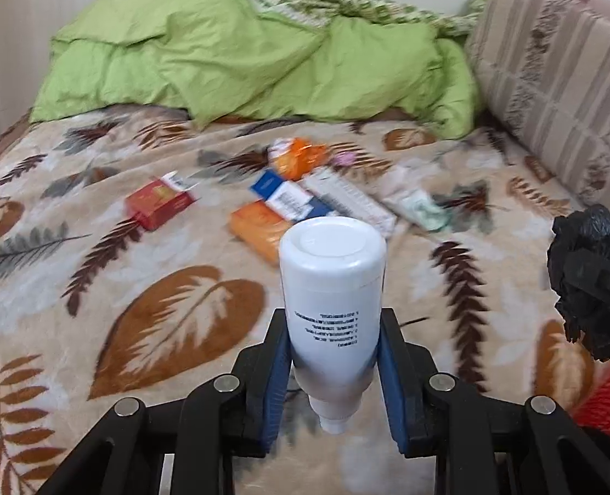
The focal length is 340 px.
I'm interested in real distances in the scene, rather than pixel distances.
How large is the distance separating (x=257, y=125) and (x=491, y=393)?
1.929ft

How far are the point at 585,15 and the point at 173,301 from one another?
32.97 inches

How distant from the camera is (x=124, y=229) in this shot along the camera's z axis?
35.4 cm

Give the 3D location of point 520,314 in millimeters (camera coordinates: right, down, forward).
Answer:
(223, 73, 295)

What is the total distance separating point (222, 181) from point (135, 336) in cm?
26.5

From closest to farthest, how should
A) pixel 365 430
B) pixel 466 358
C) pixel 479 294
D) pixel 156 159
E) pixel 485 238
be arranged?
1. pixel 365 430
2. pixel 466 358
3. pixel 479 294
4. pixel 485 238
5. pixel 156 159

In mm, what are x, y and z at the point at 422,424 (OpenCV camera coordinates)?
(26, 42, 68)

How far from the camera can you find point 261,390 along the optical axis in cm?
8.0

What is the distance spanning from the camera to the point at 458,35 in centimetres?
73.0

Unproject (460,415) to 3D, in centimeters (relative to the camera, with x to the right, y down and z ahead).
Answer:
(3.4, 3.9, 6.4)

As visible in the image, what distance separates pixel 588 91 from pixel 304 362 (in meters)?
0.701

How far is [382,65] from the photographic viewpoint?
0.665 m

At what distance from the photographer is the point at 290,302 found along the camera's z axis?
0.093 m

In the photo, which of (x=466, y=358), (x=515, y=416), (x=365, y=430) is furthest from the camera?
(x=466, y=358)

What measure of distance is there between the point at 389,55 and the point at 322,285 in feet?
2.487

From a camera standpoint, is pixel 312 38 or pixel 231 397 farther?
pixel 312 38

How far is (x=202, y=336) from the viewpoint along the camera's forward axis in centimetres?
26.1

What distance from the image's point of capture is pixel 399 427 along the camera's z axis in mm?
71

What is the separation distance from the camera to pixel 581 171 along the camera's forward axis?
486 millimetres

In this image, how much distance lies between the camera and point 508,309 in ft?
0.988

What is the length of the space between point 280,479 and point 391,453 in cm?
8.0

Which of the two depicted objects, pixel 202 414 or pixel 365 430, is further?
pixel 365 430

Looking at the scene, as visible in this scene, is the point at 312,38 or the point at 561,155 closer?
the point at 561,155
